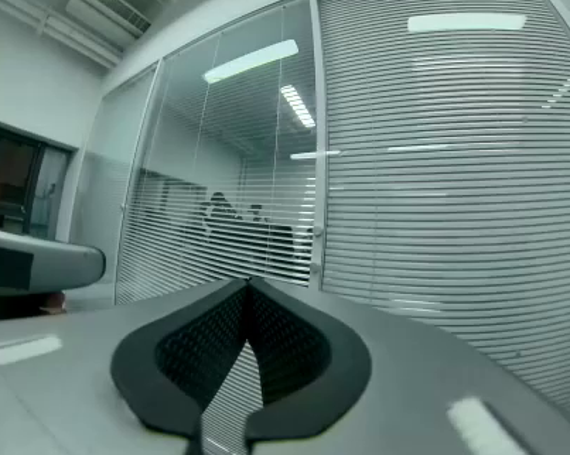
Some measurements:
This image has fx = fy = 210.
Question: Where along the depth axis is the spot at pixel column 344, row 287, counting from the camera?
Answer: 22.1 inches.

Question: Checking: how far is the spot at pixel column 304, row 321 from my camera right now?
Answer: Approximately 3.1 inches.

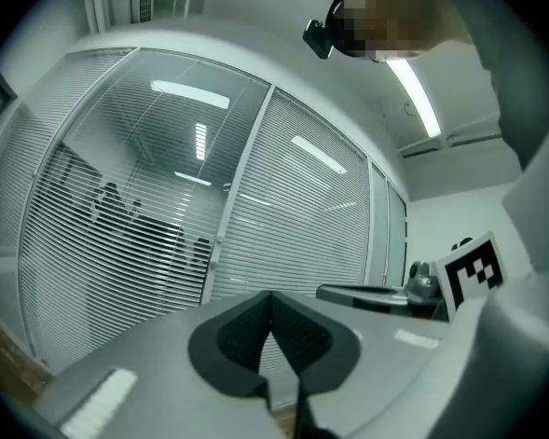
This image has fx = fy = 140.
Question: Where along the depth axis is the spot at pixel column 317, row 158, counting from the camera?
Answer: 34.0 inches.

Question: Checking: how far is the spot at pixel column 321, row 206 from my camera right now?
Answer: Approximately 32.1 inches.

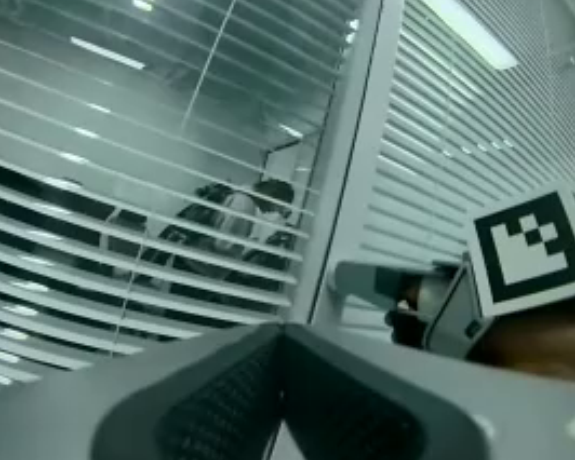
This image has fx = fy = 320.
Question: Where along the depth axis is the spot at pixel column 178, row 150, counting from the camera?
Answer: 10.4 inches.

Question: Checking: how far is the spot at pixel column 85, row 230 from my camera right now?
Answer: Approximately 9.3 inches.

